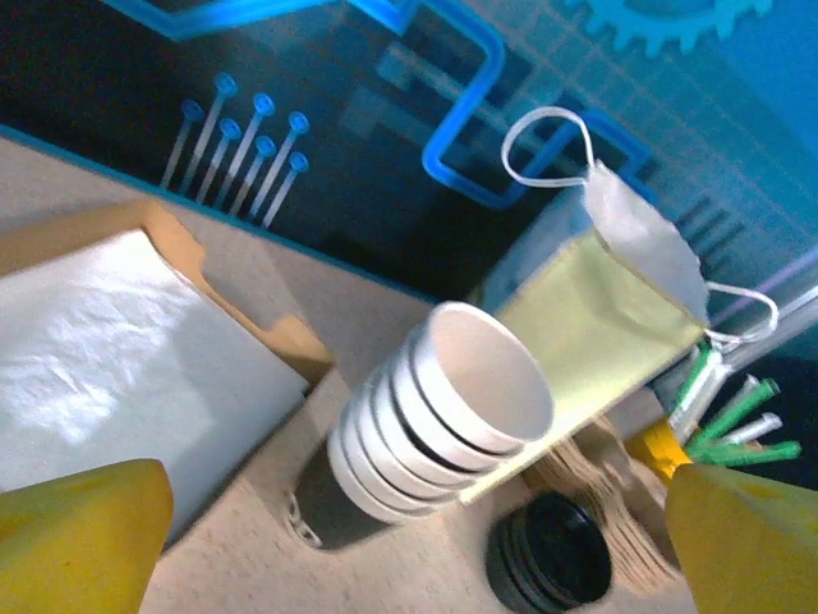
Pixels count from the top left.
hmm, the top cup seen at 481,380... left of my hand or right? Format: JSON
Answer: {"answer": "right"}
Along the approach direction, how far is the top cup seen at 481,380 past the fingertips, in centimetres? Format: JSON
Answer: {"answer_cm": 19.2}
